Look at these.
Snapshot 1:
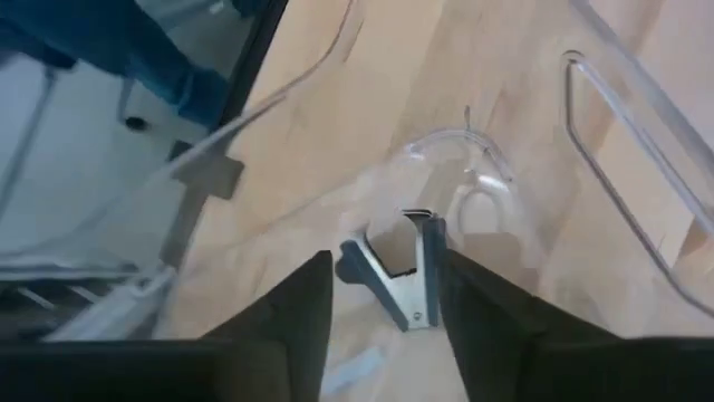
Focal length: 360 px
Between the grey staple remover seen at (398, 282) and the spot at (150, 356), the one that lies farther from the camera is the grey staple remover seen at (398, 282).
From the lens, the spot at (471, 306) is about 8.3 cm away.
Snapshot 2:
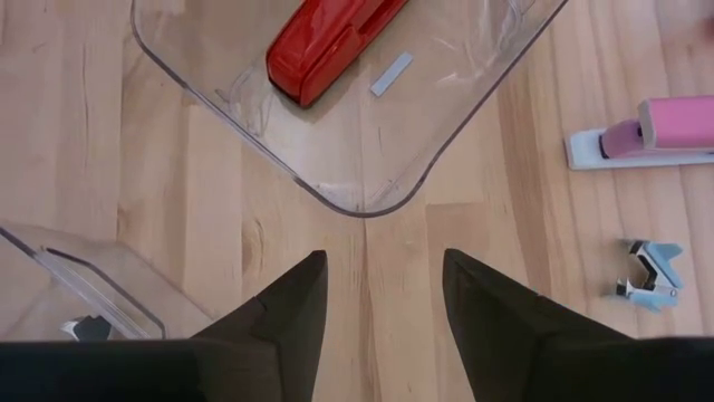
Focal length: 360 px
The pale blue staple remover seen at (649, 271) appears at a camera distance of 26.3 cm.
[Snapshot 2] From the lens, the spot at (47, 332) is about 25.5 cm away.
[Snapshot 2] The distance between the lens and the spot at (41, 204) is 26.7 cm.
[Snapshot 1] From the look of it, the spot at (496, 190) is 17.9 cm from the camera.
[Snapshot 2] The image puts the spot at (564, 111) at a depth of 29.2 cm.
